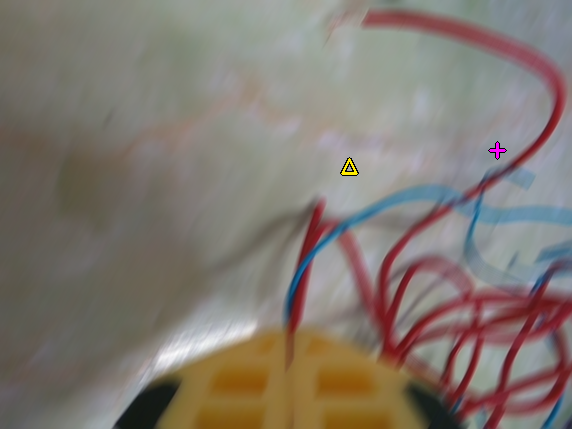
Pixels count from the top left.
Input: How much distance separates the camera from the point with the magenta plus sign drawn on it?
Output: 0.209 m, roughly.
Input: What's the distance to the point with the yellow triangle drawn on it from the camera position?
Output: Approximately 0.138 m.
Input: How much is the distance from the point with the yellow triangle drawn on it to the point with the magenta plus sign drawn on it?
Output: Close to 0.125 m.
